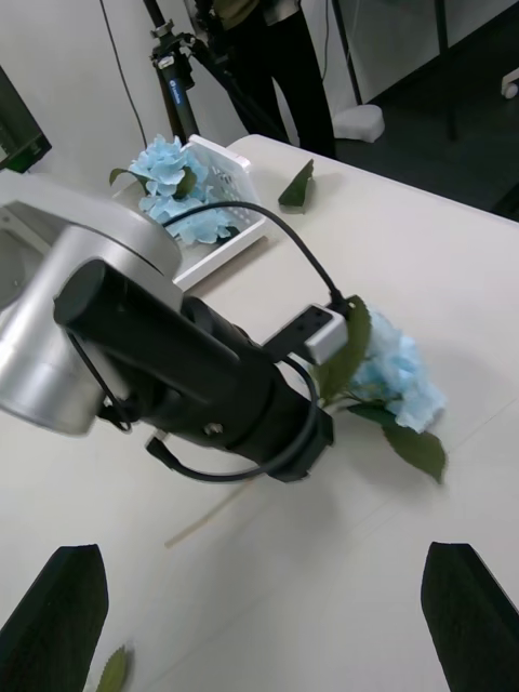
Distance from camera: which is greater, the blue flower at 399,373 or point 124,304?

The blue flower at 399,373

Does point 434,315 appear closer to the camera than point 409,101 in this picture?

Yes

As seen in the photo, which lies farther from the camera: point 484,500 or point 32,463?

Point 32,463

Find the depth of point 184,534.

41.4 cm

